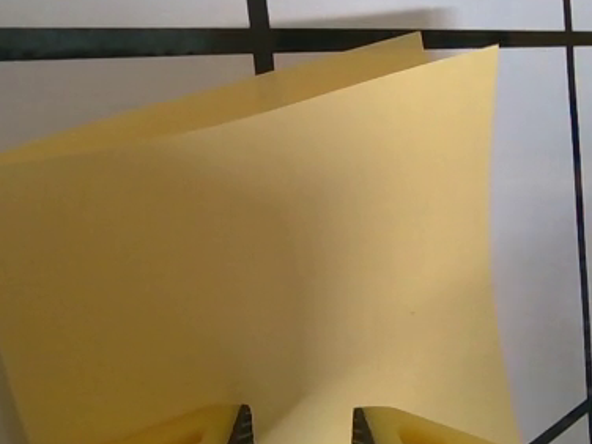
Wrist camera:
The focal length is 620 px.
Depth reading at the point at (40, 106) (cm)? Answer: 7.7 cm.
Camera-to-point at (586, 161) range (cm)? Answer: 16.8 cm.
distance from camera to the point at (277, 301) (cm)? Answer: 10.0 cm.
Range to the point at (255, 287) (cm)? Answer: 9.7 cm.
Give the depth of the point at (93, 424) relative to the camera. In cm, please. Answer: 8.3 cm.
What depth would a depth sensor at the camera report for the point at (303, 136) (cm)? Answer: 10.1 cm.
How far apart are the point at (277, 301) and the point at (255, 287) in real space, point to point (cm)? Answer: 0.5 cm.
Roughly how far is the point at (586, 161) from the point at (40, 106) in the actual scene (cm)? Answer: 14.3 cm.
